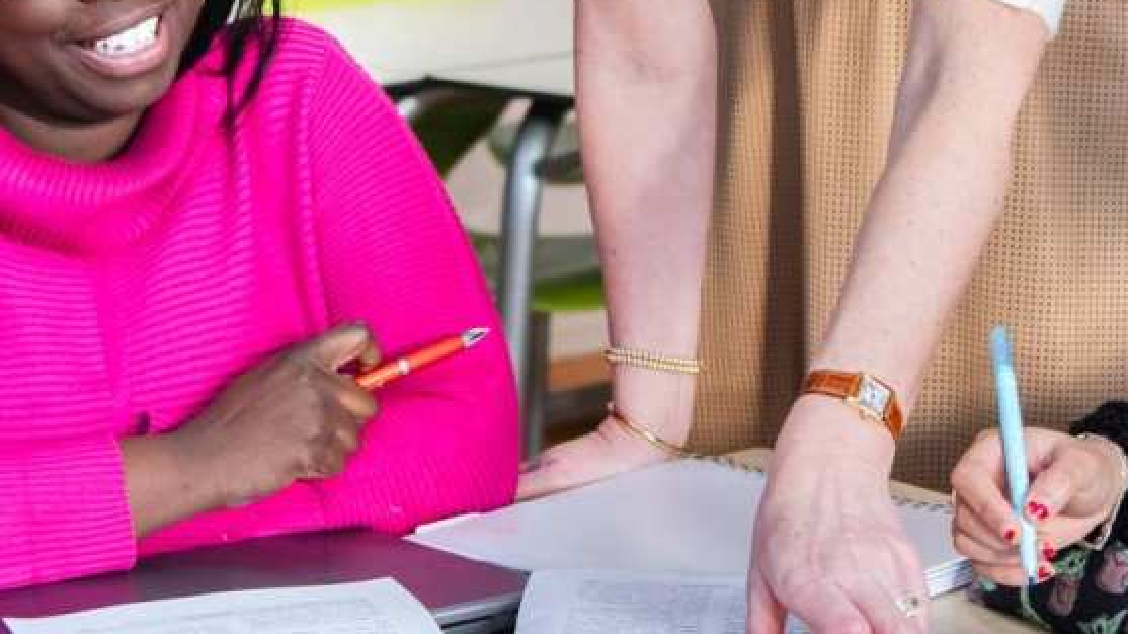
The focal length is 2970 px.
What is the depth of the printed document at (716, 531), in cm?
178.4
